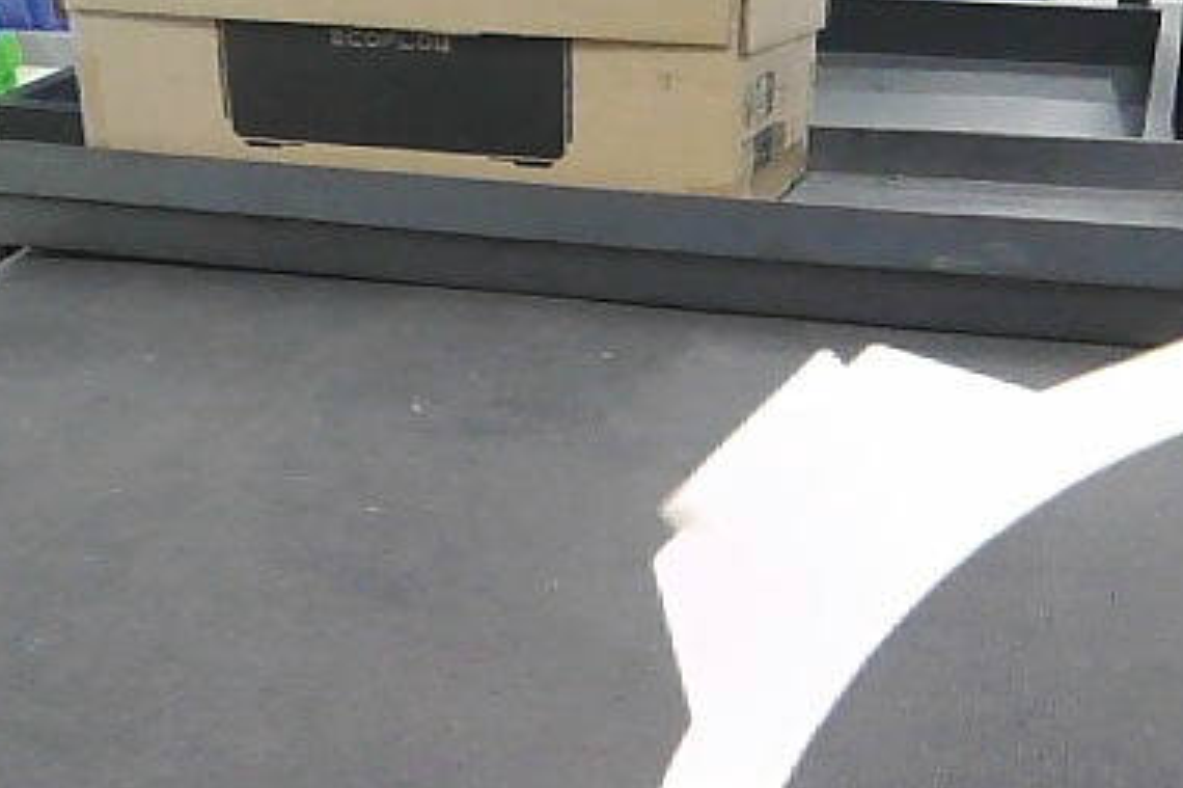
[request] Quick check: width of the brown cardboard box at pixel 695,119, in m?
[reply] 0.088
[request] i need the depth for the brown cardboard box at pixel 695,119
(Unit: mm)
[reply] 997
